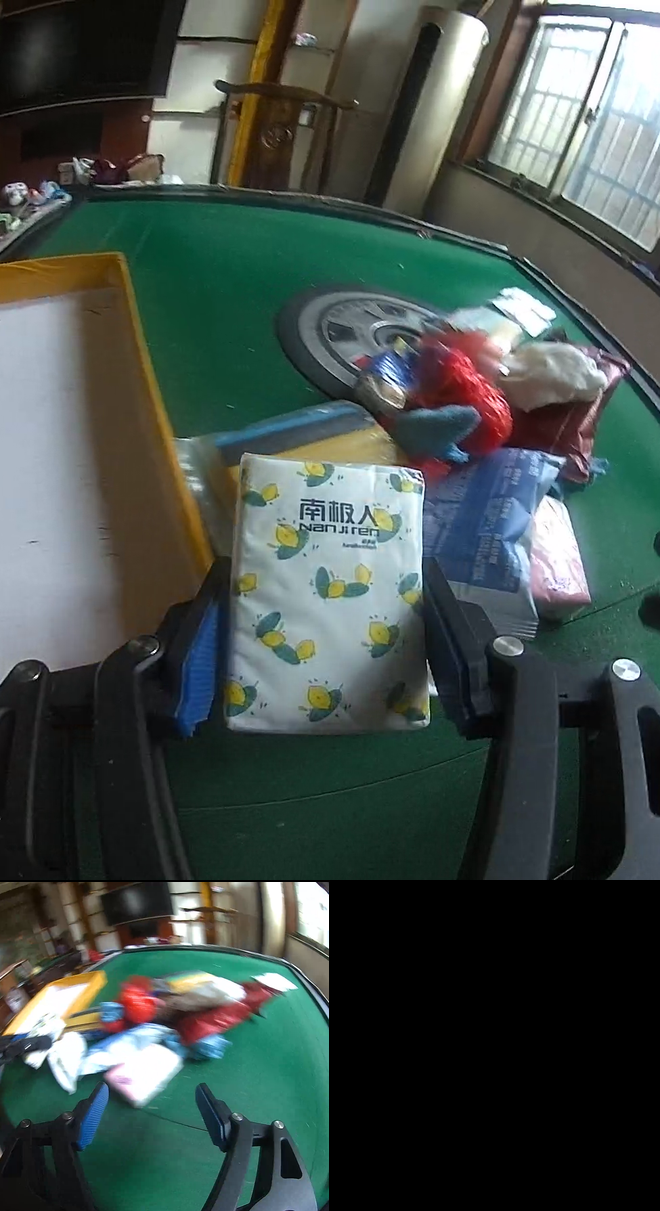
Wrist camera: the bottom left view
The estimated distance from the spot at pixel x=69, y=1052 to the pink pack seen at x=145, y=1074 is one hundred fourteen millimetres.
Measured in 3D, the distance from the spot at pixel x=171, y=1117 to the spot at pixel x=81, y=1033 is one hundred eighty-eight millimetres.
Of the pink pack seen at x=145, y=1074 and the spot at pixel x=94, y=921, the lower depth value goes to the pink pack seen at x=145, y=1074.
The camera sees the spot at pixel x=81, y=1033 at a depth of two hundred twenty-nine millimetres.
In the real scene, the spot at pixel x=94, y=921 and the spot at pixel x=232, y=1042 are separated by three thousand two hundred thirty-three millimetres, point to point.
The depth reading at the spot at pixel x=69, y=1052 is one hundred eighty-nine millimetres.
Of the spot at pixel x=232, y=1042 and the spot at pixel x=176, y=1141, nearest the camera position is the spot at pixel x=176, y=1141.
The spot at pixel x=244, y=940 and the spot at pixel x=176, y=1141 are two thousand five hundred seventeen millimetres apart.
